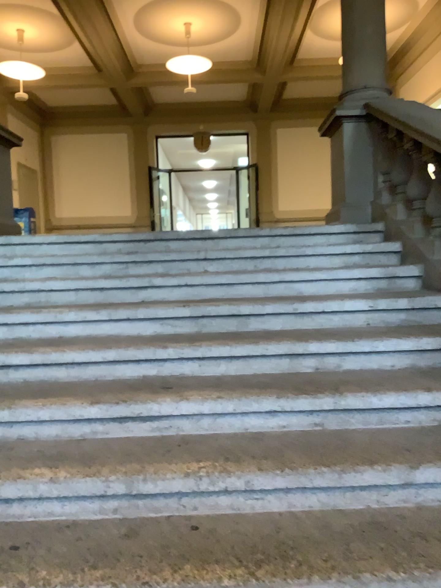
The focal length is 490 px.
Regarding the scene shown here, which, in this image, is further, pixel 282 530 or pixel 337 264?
pixel 337 264

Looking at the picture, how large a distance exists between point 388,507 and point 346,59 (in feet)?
11.8

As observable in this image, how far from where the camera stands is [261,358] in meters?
2.27

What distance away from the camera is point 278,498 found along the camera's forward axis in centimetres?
162

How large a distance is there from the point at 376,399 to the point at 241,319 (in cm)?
85

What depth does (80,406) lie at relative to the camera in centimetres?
196

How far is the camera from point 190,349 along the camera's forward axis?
2332 mm

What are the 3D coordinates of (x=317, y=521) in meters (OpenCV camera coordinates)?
(0.30, 0.73, 1.53)

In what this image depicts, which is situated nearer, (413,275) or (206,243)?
(413,275)

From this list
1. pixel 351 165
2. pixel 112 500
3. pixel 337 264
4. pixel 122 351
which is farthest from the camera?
pixel 351 165

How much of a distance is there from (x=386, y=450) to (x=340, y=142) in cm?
293

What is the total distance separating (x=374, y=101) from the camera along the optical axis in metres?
3.36

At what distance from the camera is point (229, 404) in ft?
6.37

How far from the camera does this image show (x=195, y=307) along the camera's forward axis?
2648mm

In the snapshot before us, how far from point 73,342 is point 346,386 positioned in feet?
4.25

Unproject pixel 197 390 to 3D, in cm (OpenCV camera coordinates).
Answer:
(-9, 42, 203)

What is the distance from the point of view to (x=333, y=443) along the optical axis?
1.77 metres

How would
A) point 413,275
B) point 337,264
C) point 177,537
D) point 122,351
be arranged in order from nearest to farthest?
point 177,537, point 122,351, point 413,275, point 337,264

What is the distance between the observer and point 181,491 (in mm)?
1610

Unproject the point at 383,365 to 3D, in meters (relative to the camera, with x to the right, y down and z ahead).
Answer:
(0.73, 0.35, 2.19)

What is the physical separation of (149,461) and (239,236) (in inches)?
79.5

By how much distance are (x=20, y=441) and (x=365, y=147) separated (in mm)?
3221

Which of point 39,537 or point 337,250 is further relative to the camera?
point 337,250
